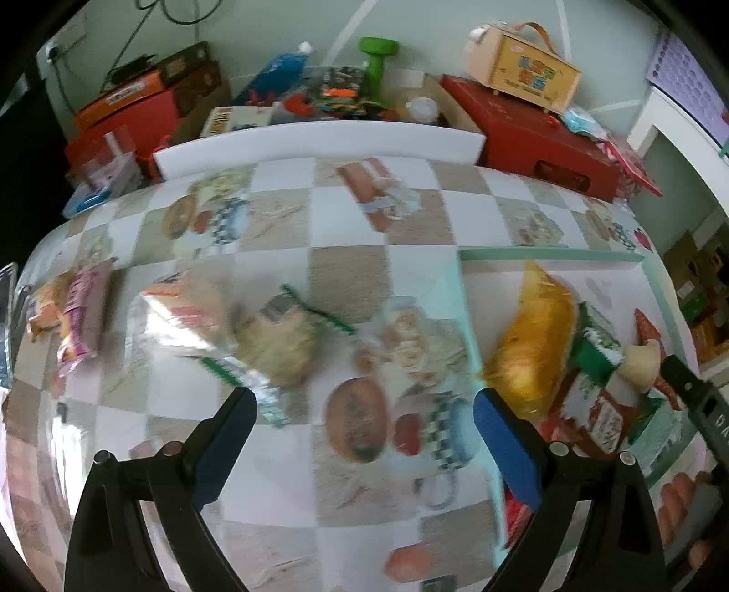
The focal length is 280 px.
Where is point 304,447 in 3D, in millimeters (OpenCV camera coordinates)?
(-35, 80, 151)

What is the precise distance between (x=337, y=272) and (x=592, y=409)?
8.40 inches

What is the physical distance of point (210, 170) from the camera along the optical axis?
251mm

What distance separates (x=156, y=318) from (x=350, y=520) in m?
0.16

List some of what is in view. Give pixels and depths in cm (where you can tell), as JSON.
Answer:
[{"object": "pink packet", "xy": [82, 314]}, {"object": "checkered tablecloth", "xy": [351, 278], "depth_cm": 20.5}]

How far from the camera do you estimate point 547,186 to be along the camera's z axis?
10.84 inches

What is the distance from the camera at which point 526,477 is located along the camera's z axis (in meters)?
0.06

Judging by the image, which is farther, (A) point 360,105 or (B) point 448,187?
(A) point 360,105

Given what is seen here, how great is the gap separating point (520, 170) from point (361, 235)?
1.004 feet

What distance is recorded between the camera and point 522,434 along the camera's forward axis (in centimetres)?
7.5

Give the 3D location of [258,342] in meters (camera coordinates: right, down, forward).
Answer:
(-0.062, 0.017, 0.158)

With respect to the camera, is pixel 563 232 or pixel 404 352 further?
pixel 563 232

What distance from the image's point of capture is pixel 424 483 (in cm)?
14.4

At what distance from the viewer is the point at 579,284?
212 millimetres

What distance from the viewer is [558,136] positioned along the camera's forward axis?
0.31 meters

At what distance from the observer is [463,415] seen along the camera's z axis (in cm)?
16.5

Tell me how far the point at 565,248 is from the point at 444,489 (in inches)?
8.57

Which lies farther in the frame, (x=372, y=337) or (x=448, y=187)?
(x=448, y=187)
